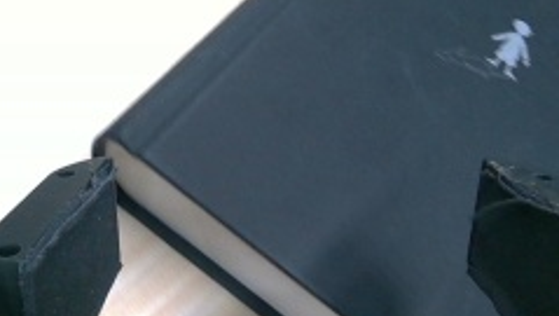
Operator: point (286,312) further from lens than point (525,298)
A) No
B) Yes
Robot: B
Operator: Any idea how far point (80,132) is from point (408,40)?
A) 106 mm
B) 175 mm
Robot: A
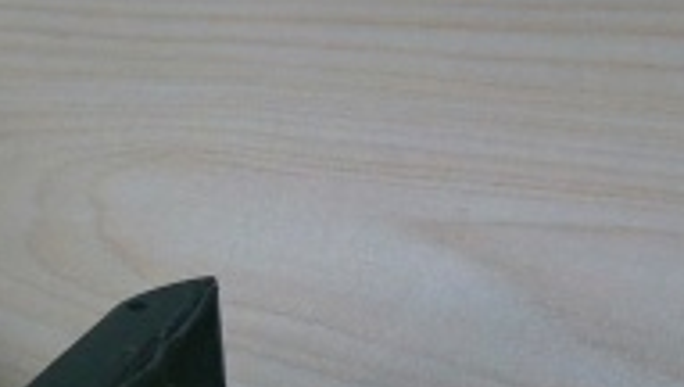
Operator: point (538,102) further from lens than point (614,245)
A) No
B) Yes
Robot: B
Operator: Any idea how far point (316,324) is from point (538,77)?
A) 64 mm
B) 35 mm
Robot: A
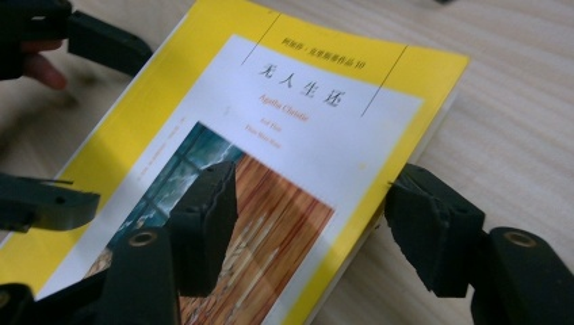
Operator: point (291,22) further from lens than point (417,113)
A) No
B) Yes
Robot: B
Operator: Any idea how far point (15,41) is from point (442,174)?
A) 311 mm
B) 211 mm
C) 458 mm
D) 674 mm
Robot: B
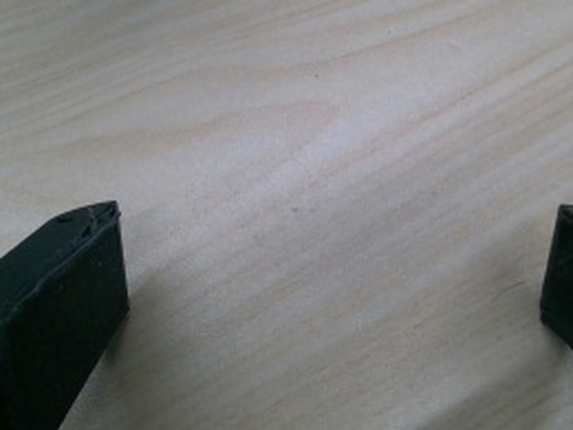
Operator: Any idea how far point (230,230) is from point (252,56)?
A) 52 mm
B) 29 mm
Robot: A
